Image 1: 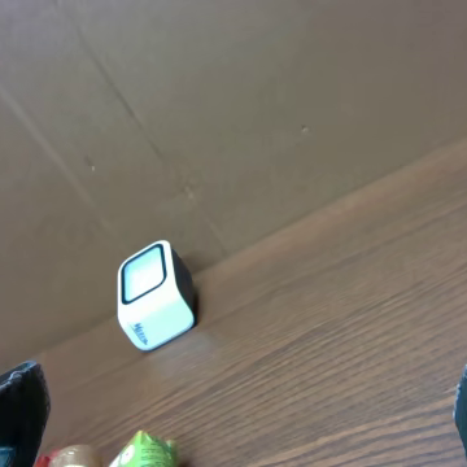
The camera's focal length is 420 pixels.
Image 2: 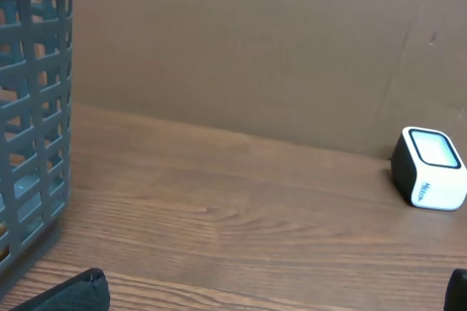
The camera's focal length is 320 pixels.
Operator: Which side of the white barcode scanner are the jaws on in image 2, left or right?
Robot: Left
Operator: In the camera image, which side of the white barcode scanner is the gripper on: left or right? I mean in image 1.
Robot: Right
